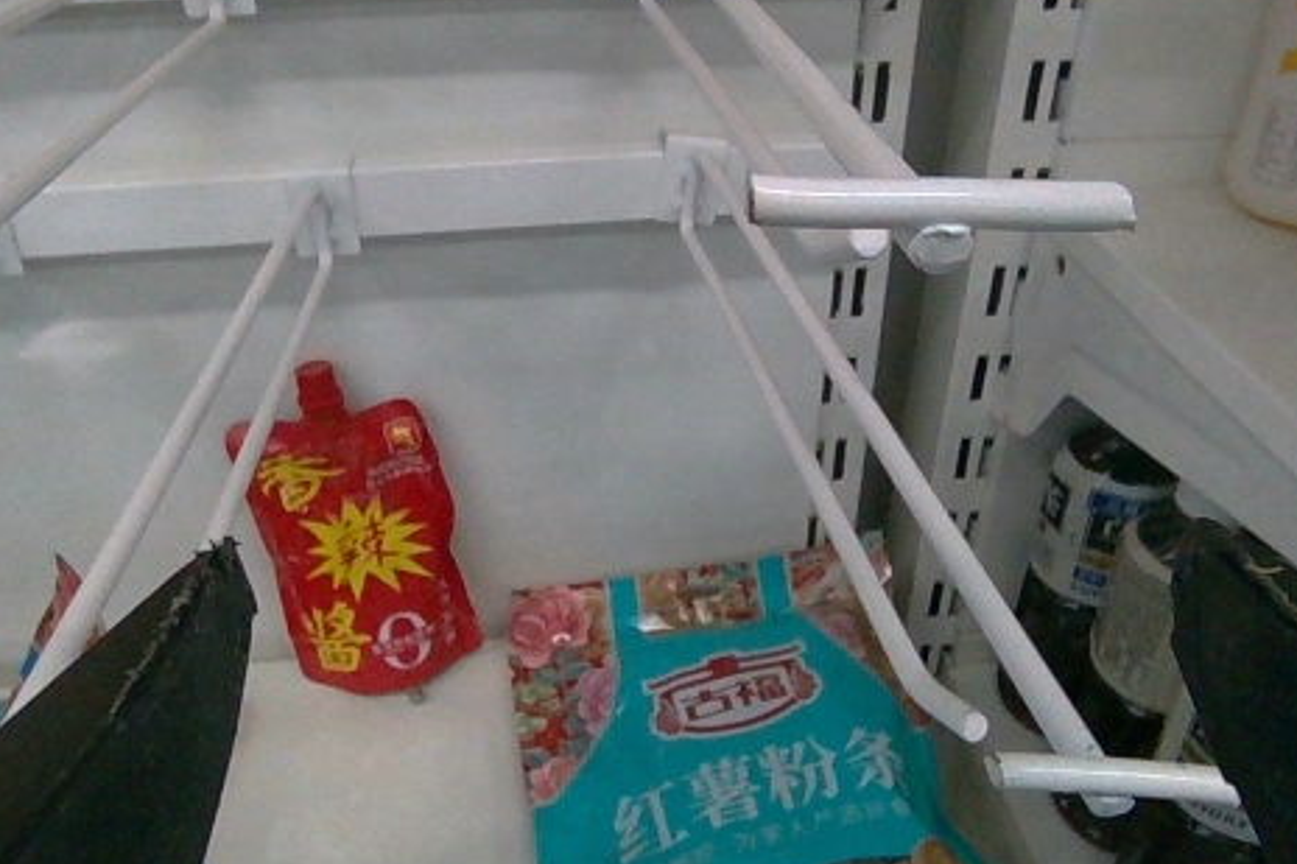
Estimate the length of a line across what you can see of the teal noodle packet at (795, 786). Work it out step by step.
True span ≈ 17.3 cm
Opposite edges: (536, 824), (937, 766)
Span in the image = √((937 − 536)² + (824 − 766)²) = 405 px
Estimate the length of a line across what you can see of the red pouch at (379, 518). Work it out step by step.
True span ≈ 8.9 cm
Opposite edges: (270, 552), (452, 497)
Span in the image = √((452 − 270)² + (552 − 497)²) = 190 px
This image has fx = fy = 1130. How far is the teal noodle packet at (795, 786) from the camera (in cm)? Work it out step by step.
Depth = focal length × true span ÷ span in the image = 1130 × 17.3 ÷ 405 = 48.3 cm
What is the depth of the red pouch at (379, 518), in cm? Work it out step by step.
Depth = focal length × true span ÷ span in the image = 1130 × 8.9 ÷ 190 = 52.9 cm
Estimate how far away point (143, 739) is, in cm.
7.8
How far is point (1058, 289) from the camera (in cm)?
49.4
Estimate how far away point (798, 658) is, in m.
0.52
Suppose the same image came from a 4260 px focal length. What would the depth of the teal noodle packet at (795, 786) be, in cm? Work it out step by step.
Depth = focal length × true span ÷ span in the image = 4260 × 17.3 ÷ 405 = 182.0 cm
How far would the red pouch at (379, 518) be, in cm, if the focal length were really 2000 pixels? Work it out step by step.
Depth = focal length × true span ÷ span in the image = 2000 × 8.9 ÷ 190 = 93.7 cm
